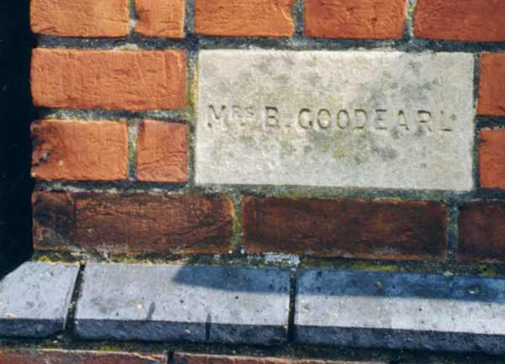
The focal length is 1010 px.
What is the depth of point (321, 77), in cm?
110.4
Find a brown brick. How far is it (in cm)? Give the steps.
Pixel: (345, 227)
Endpoints: (242, 222), (446, 232)
Span in the image = √((446 - 242)² + (232 - 222)²) = 204 px
Actual span ≈ 22.4 cm
Distance = focal length × actual span / span in the image = 1010 × 22.4 / 204 = 110.9 cm
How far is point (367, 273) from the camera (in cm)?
110.3
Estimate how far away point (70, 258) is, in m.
1.14
